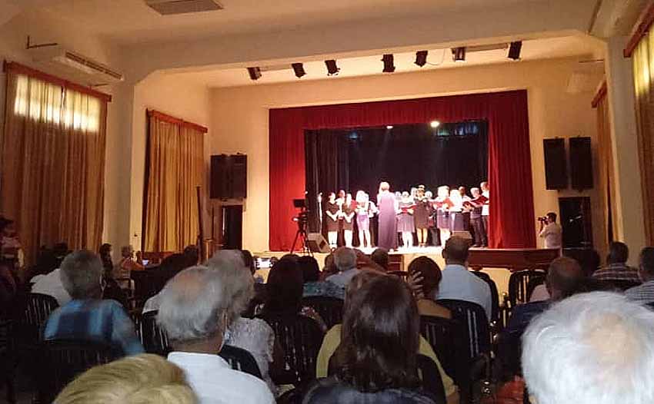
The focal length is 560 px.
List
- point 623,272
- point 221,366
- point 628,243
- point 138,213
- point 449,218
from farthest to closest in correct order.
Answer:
point 449,218, point 138,213, point 628,243, point 623,272, point 221,366

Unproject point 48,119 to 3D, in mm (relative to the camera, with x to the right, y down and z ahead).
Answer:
(-4009, -1189, 8086)

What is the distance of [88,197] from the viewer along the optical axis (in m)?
8.73

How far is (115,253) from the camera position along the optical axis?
31.6 ft

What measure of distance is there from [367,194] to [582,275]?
10185mm

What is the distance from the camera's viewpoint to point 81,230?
27.9ft

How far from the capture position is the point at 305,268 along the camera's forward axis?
430 centimetres

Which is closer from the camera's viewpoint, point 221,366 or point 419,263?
point 221,366

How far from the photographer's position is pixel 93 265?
2.83 meters

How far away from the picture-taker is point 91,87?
8.95m

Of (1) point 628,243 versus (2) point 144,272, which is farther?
(1) point 628,243

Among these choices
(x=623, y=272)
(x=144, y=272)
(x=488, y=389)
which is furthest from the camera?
(x=144, y=272)

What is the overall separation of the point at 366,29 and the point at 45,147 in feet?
16.3

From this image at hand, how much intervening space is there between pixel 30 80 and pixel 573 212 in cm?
932

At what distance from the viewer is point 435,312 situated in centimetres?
297

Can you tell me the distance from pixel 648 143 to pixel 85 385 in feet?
23.7

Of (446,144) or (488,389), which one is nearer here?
(488,389)

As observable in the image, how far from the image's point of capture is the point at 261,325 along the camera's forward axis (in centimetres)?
246

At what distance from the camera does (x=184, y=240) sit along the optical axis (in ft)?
37.3

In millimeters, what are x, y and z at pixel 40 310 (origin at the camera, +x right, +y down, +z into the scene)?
(-1980, 752, 3887)

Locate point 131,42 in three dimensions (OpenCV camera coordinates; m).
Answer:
(-3.26, -2.66, 9.36)

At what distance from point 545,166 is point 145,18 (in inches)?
293

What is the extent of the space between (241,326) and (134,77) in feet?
26.6
